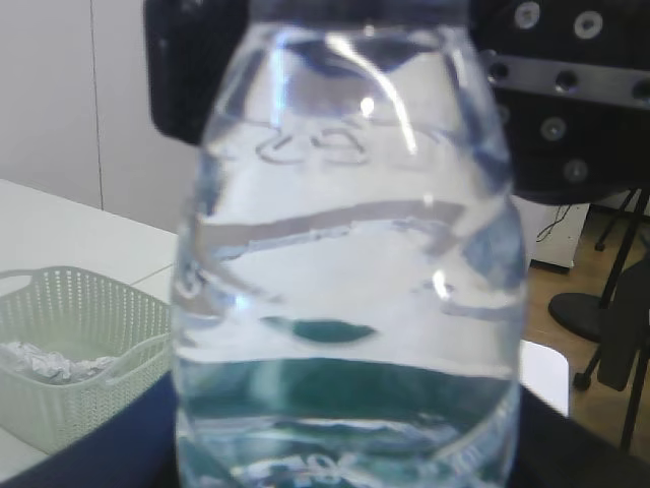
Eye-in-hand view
How much distance separates the camera from the spot at pixel (83, 210)? Tell me briefly.
That's 0.967 meters.
Looking from the camera, how much further away is the spot at pixel (79, 261) than the spot at pixel (133, 315)? Tell me briefly.
Roughly 0.223 meters.
How far away does the spot at pixel (19, 336) sit from the point where this was shot? Tell me briefly.
Looks like 0.552 meters.
In this picture, how far from the camera is the spot at pixel (28, 97)? Tell me briefly.
Roughly 1.070 meters.
What's the range from the camera to the spot at pixel (124, 74)? Tell me briefly.
About 1.263 meters from the camera.
